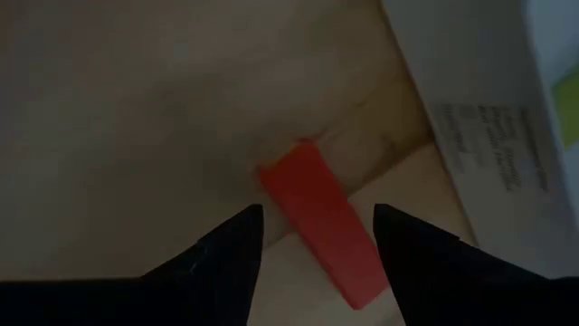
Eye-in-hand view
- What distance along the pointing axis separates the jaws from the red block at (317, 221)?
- 0.5 inches
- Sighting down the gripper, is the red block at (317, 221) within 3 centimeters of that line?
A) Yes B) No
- A
